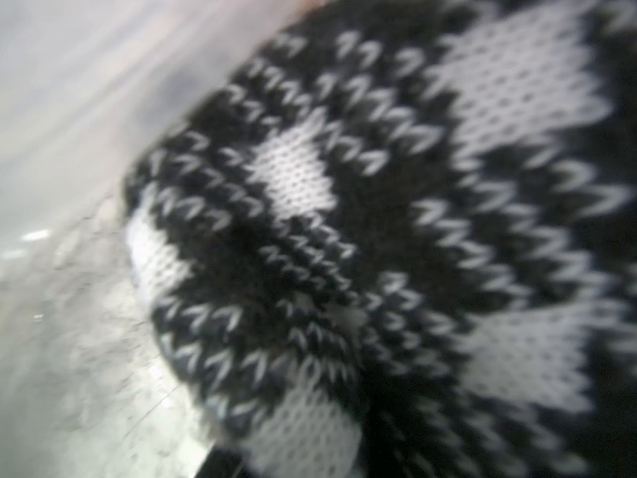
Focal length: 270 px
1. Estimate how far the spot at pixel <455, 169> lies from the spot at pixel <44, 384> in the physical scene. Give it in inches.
10.4 in
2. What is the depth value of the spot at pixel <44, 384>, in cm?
18.1 cm
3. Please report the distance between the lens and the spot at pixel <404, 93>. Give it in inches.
2.1 in
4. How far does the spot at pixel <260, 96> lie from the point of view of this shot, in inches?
2.6 in
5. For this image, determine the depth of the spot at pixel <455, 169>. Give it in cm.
5.1 cm
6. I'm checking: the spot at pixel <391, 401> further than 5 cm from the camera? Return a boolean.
True
